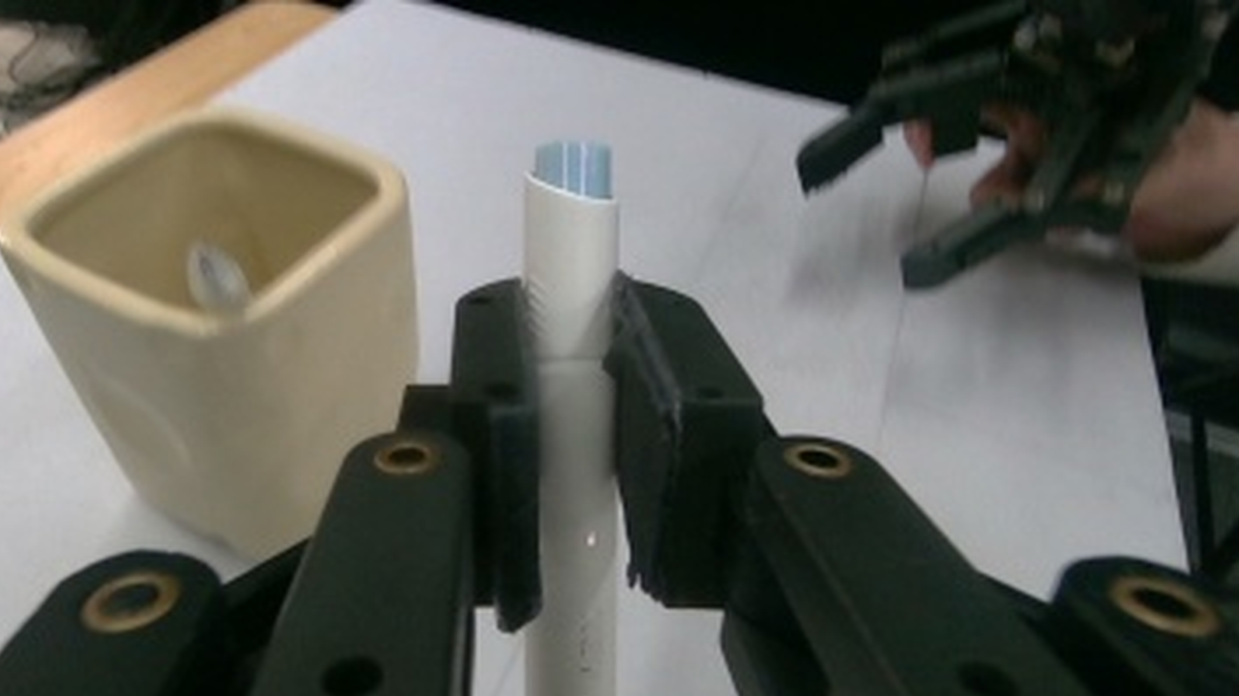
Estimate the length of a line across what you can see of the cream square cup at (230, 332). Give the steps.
Real size ~ 9.9 cm
Edge pixels: (91, 411), (408, 232)
Size in the image = sqrt((408 - 91)**2 + (411 - 232)**2) = 364 px
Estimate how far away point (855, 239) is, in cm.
38.5
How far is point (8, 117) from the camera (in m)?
1.491
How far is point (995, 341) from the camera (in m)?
0.340
